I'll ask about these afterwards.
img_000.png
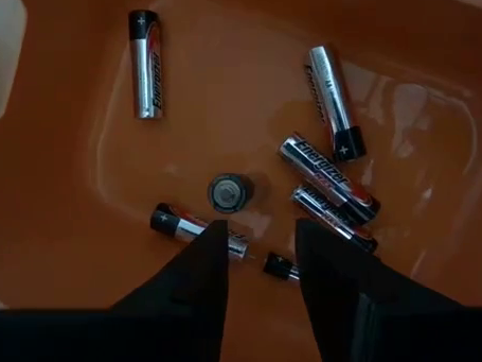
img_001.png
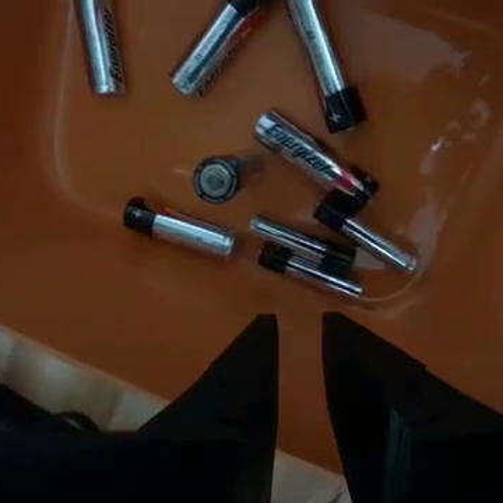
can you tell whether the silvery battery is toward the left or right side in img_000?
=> Right.
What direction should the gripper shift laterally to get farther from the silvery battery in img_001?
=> Right.
